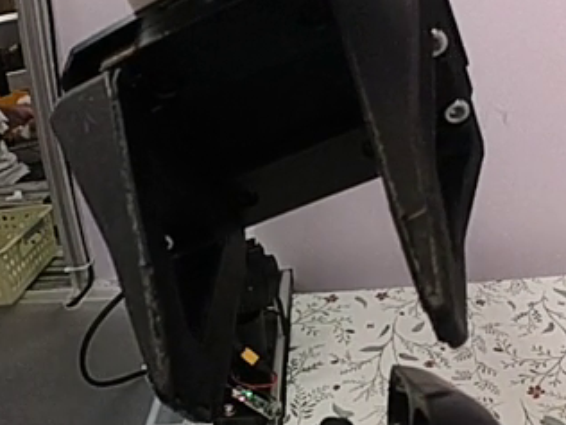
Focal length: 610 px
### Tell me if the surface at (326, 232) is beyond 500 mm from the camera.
Yep.

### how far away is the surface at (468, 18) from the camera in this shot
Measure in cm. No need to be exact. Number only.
70

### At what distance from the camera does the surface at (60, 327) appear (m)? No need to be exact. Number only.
0.74

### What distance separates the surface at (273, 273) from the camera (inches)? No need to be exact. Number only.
23

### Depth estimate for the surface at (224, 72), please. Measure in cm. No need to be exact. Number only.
15

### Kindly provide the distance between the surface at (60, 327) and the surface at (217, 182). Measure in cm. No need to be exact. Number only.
66

